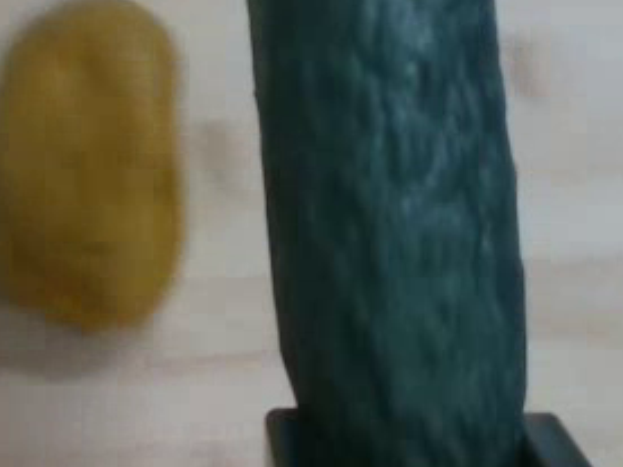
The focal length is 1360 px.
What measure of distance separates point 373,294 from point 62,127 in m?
0.21

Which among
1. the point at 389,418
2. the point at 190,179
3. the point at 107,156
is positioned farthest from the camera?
the point at 190,179

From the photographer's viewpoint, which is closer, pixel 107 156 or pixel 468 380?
pixel 468 380

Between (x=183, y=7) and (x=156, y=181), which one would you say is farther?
(x=183, y=7)

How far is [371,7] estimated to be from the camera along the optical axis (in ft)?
0.51

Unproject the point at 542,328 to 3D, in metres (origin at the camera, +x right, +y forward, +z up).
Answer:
(0.066, 0.399, -0.027)

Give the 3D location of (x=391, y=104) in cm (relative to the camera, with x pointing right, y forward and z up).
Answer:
(0.9, 15.4, 1.4)

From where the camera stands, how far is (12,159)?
34.6 centimetres

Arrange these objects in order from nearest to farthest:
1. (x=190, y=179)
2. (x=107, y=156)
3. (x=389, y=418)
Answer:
(x=389, y=418) < (x=107, y=156) < (x=190, y=179)

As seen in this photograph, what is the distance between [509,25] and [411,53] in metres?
0.27

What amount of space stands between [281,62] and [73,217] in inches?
7.61

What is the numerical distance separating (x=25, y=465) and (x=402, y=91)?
0.815ft

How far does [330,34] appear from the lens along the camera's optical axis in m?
0.15

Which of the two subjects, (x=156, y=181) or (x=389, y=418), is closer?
(x=389, y=418)

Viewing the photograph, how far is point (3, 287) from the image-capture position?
15.07 inches

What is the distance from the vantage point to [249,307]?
0.39m

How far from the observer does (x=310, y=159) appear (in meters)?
0.16

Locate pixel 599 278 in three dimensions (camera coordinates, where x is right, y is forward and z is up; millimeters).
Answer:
(83, 404, -13)

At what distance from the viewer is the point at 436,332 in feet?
0.51

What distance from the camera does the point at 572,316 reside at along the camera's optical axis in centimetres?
40.1

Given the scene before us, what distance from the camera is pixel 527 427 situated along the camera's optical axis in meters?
0.17

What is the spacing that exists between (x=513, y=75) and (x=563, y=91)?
15 millimetres

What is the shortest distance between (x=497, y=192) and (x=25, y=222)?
8.15 inches
